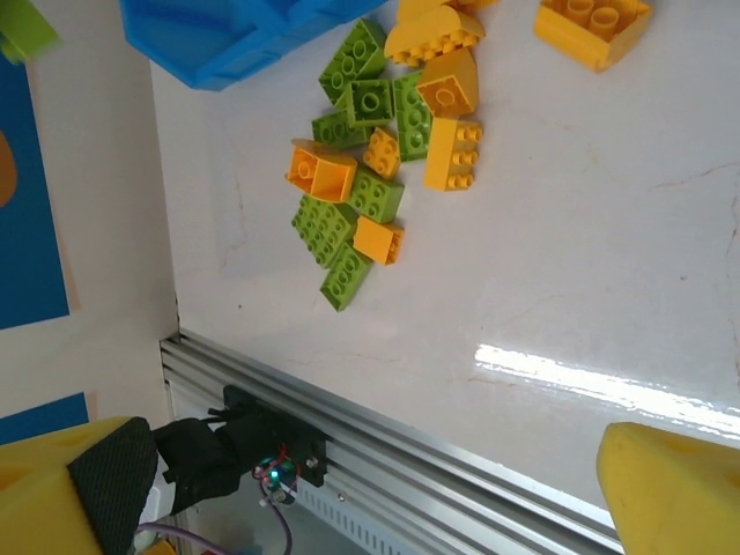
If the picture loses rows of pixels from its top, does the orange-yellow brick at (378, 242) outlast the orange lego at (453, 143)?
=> yes
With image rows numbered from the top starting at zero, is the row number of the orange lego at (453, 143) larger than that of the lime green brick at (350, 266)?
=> no
